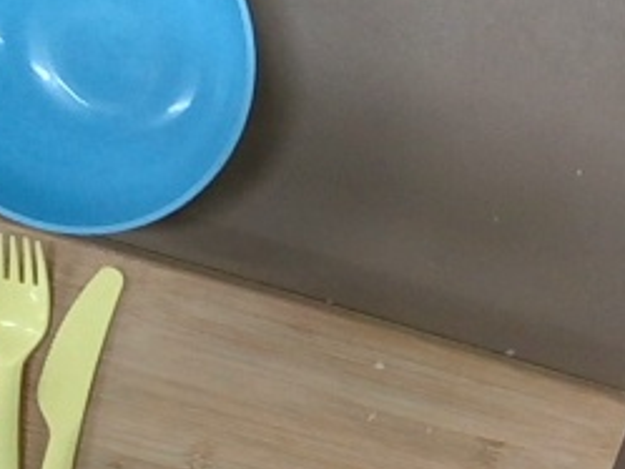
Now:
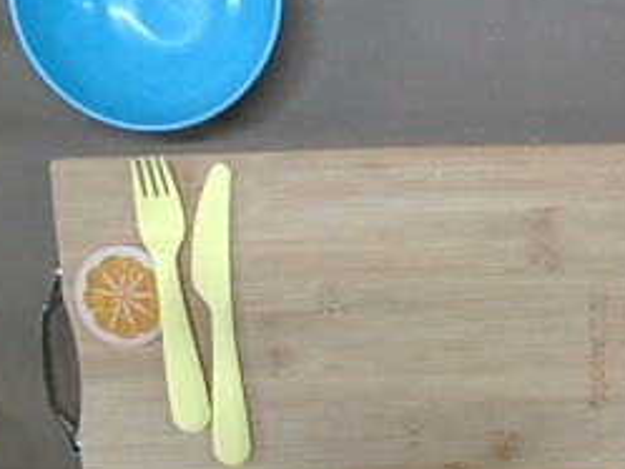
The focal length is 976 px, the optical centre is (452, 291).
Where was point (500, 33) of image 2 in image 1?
[510, 219]
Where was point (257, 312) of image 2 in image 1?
[108, 450]
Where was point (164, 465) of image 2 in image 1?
out of view
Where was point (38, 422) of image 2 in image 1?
out of view
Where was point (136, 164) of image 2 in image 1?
[4, 236]
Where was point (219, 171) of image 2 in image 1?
[109, 276]
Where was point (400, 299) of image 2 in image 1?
out of view
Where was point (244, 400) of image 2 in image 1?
out of view
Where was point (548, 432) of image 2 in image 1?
out of view
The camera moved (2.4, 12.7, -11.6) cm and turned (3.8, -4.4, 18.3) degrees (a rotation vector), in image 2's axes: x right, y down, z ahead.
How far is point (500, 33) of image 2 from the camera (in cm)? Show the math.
In image 1: (510, 219)
Lens distortion: small
Corrected for the turn = (510, 219) rotated by (-3.8, 4.4, -18.3) degrees = (569, 256)
Shift in y = 256 - 33 = 223 px
Pixels from centre = 256 - 291 = -35 px
Depth = (focal length · move down - pixels from centre · move ahead) / shift = (976 · 12.7 - (-35) · (-11.6)) / 223 = (12395.2 - 406) / 223 = 11989.2 / 223 = 53.8 cm
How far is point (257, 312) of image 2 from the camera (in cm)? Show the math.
In image 1: (108, 450)
Lens distortion: small
Corrected for the turn = (108, 450) rotated by (-3.8, 4.4, -18.3) degrees = (261, 600)
Shift in y = 600 - 312 = 288 px
Pixels from centre = 600 - 291 = 309 px
Depth = (focal length · move down - pixels from centre · move ahead) / shift = (976 · 12.7 - 309 · (-11.6)) / 288 = (12395.2 - (-3584.4)) / 288 = 15979.6 / 288 = 55.5 cm
